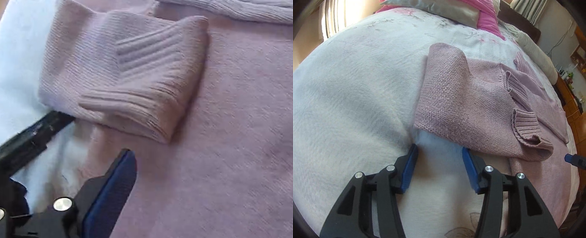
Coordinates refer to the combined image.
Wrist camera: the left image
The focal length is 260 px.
The segment joining the sleeve @ (126, 72) and the point at (46, 152) has a length of 146 millimeters.
Comparing the point at (177, 222) with the sleeve @ (126, 72), the object at greater depth is the sleeve @ (126, 72).
Measured from the camera, the point at (122, 192) is 107 millimeters away.
The camera sees the point at (147, 227) at a depth of 194 millimeters.
The actual distance between the point at (177, 222) and the point at (165, 23) is close to 164 millimeters.
Between the point at (141, 76) and the point at (46, 152), the lens is nearest to the point at (141, 76).
The point at (165, 23) lies at roughly 219 millimeters from the camera.
